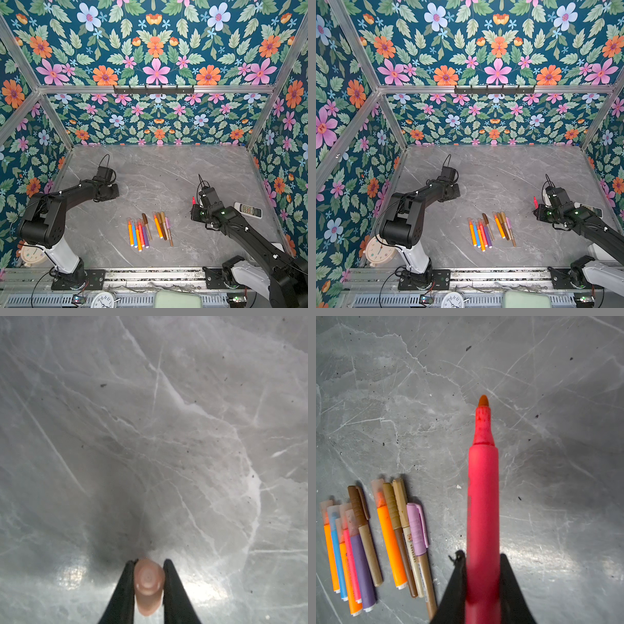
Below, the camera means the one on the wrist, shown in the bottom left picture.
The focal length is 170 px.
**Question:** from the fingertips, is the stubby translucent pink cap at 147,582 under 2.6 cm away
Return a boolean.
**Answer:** True

